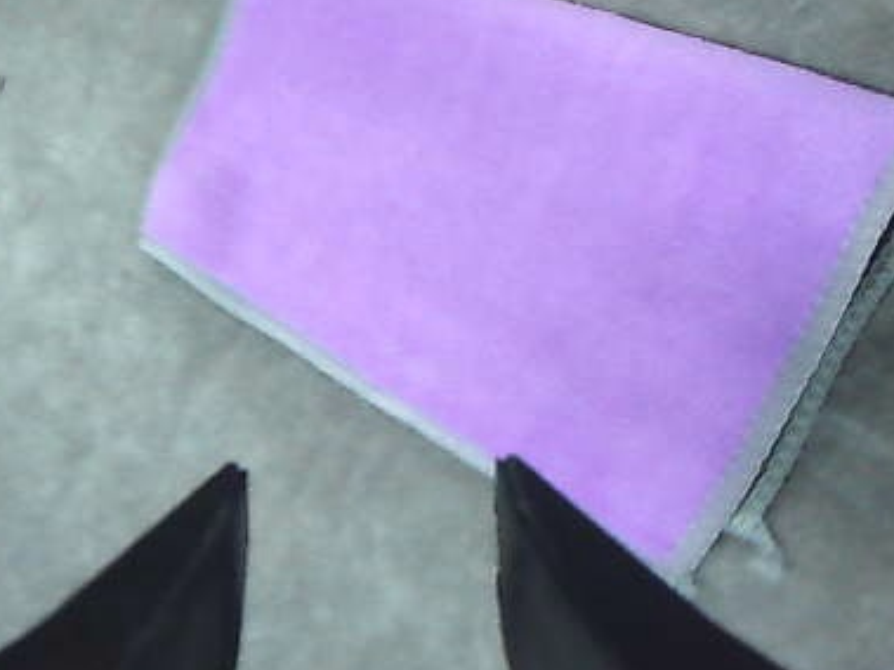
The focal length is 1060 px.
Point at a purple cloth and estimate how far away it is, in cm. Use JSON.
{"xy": [574, 234], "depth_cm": 28.9}
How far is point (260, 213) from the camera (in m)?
0.349
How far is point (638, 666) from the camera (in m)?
0.080
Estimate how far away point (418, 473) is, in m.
0.300
